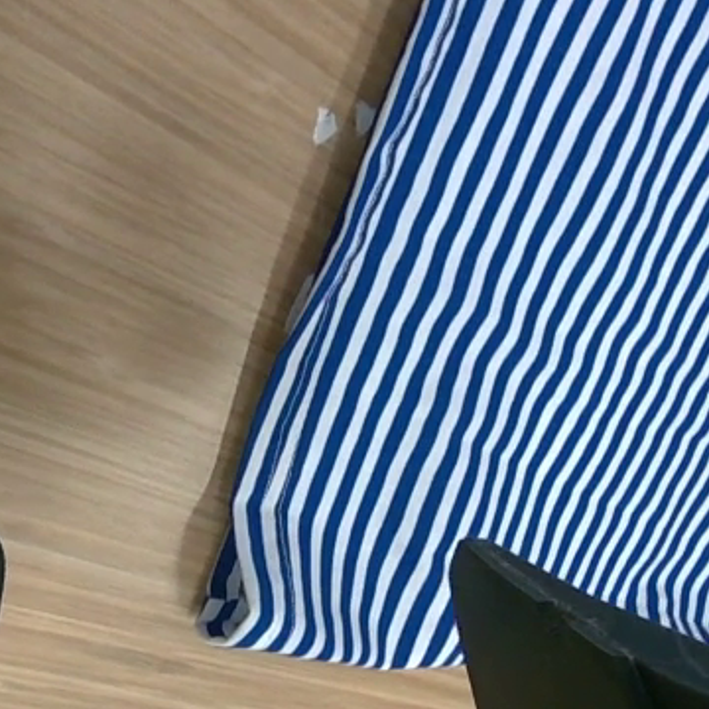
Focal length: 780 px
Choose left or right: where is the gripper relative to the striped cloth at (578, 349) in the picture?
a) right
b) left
b)
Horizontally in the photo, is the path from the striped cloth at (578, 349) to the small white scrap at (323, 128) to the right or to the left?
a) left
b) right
a)
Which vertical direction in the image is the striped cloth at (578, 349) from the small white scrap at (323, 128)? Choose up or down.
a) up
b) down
b)
